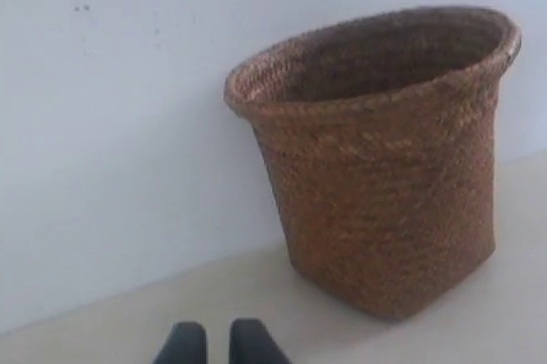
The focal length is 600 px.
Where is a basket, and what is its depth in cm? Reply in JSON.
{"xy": [379, 161], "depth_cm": 48.5}
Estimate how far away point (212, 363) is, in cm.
9.1
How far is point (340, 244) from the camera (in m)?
0.55
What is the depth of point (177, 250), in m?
0.73
